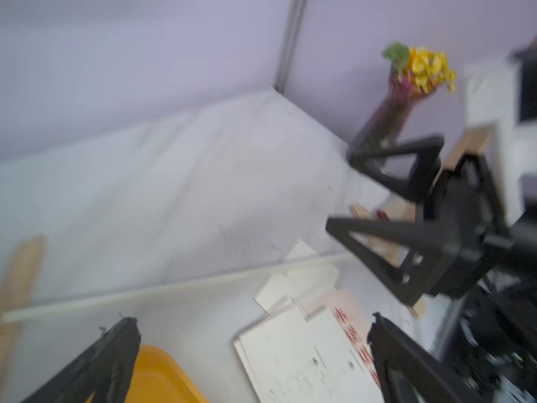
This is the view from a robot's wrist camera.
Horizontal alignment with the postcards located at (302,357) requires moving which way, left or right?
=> right
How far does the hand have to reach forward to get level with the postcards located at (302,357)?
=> 136 mm along the approach axis.
